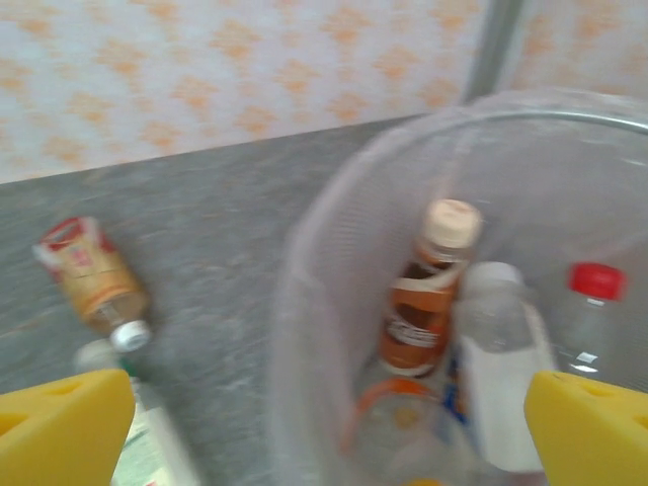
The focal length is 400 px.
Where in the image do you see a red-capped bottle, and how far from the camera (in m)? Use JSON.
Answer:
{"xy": [590, 309], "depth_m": 0.274}

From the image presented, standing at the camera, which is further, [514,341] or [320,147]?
[320,147]

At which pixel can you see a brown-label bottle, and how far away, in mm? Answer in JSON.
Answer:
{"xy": [427, 289], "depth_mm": 278}

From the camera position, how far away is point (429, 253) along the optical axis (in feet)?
0.874

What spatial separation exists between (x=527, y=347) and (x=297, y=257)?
0.180 metres

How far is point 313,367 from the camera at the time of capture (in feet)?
0.533

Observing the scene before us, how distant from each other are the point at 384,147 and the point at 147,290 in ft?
1.292

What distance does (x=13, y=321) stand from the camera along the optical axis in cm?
47.2

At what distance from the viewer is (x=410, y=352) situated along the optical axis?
311 millimetres

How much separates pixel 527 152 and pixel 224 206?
1.358 ft

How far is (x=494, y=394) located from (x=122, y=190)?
55.3cm

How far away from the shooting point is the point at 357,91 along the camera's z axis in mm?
587

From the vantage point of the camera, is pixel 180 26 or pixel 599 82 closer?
pixel 599 82

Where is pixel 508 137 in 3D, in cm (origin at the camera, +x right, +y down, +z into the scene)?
(10.5, -6.0, 22.9)

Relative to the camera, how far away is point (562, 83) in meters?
0.449

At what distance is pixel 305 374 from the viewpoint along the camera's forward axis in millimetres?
154

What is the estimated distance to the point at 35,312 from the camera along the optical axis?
1.565ft

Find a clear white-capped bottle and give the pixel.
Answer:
[498, 349]

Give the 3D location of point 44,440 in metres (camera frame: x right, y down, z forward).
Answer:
(-0.048, 0.034, 0.066)

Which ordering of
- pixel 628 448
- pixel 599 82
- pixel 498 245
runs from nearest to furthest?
pixel 628 448 < pixel 498 245 < pixel 599 82
